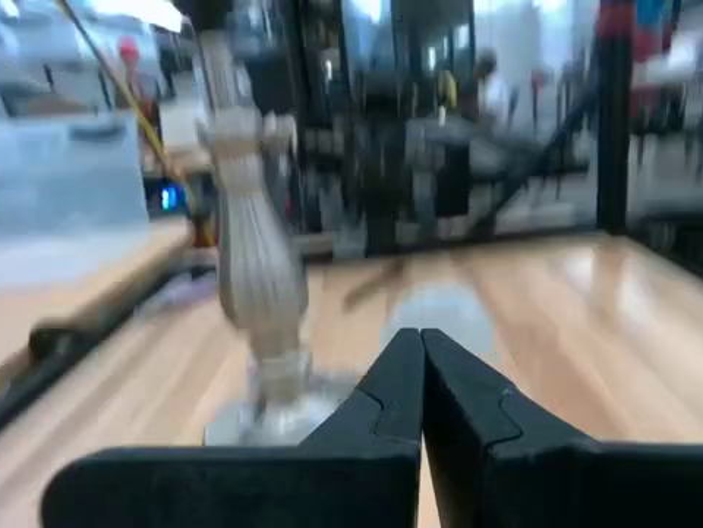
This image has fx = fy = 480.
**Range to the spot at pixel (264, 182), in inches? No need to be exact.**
13

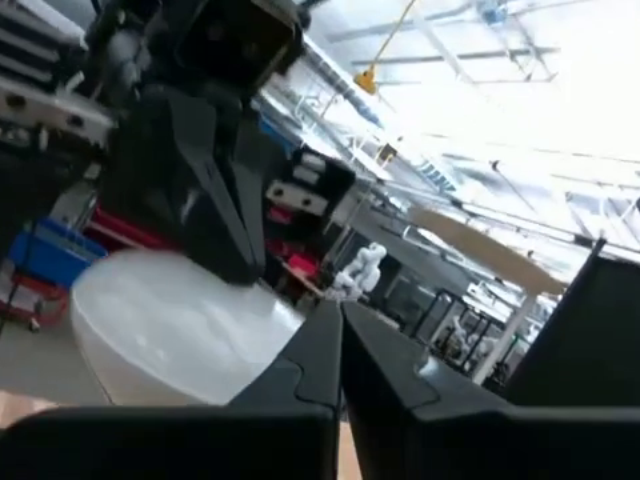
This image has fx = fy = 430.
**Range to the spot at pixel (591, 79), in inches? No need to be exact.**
117

